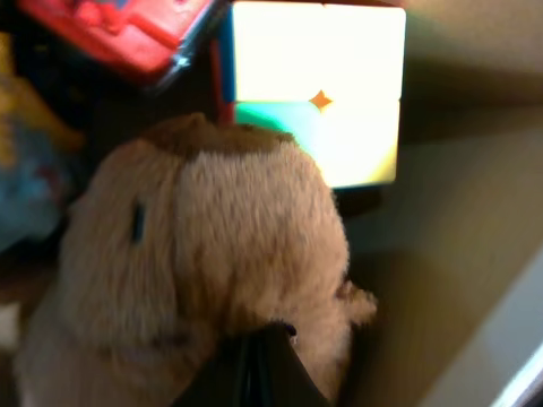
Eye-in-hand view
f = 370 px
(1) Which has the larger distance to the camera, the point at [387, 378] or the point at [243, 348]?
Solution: point at [387, 378]
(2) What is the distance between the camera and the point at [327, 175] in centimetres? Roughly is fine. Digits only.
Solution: 11
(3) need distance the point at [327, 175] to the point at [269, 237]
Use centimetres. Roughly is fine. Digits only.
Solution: 4
